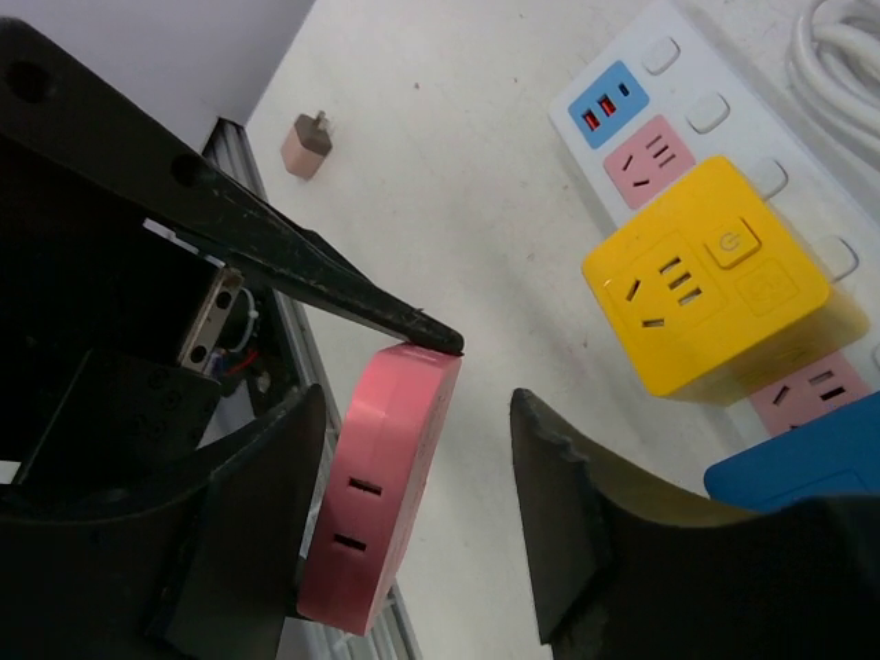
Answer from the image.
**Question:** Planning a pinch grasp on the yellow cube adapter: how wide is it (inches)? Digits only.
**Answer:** 2.3

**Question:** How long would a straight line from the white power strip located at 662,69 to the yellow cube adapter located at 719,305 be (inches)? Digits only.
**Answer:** 5.8

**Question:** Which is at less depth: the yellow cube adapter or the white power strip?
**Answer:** yellow cube adapter

